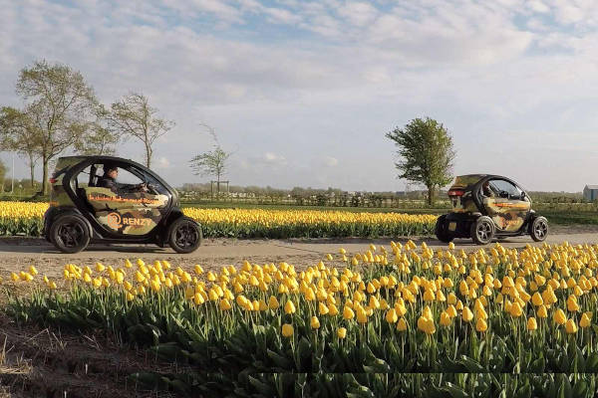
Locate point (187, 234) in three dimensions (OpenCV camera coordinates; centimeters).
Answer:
(-195, 62, 1024)

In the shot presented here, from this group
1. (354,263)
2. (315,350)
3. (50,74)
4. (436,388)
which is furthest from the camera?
(50,74)

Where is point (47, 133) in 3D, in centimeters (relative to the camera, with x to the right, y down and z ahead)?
(-1735, -450, 4031)

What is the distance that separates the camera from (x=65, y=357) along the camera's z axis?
3979 mm

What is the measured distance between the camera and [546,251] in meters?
7.74

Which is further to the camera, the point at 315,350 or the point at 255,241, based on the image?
the point at 255,241

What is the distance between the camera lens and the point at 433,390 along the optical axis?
2.88 metres

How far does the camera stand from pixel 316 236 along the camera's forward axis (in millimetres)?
14406

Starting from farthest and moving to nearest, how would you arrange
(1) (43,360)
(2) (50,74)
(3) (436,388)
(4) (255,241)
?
(2) (50,74) → (4) (255,241) → (1) (43,360) → (3) (436,388)

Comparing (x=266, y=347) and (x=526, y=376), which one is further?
(x=266, y=347)

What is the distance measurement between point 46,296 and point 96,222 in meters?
4.29

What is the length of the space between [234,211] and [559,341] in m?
13.3

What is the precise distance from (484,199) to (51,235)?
8851 mm

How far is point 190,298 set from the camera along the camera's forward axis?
4.11 metres

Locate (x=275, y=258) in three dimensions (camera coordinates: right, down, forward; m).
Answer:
(-0.37, 0.95, 9.32)

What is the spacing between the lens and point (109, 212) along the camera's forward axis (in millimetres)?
9766

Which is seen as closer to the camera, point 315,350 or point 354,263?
point 315,350

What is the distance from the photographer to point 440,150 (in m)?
49.8

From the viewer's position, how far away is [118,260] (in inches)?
342

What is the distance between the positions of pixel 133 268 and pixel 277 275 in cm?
372

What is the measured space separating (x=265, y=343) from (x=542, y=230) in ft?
41.0

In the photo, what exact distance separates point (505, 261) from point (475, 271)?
2.07 metres

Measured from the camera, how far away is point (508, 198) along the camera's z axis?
13531 millimetres
